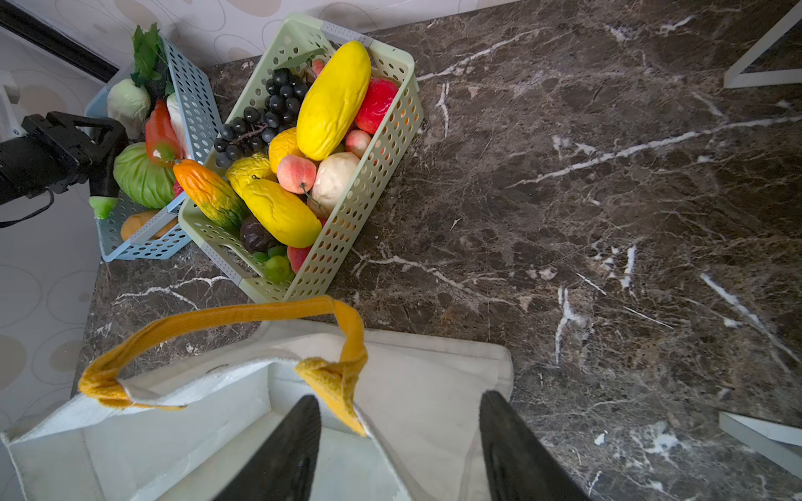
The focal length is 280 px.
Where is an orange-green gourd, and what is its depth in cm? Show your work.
Pixel: (210, 193)
Edge pixels: (197, 206), (225, 180)
Size in pixels = √((225 − 197)² + (206 − 180)²) = 38 px
True size ≈ 4.4 cm
Depth = focal length × true size ÷ size in pixels = 280 × 4.4 ÷ 38 = 32.4 cm
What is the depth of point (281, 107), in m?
0.36
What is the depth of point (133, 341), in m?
0.19
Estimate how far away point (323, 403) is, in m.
0.34
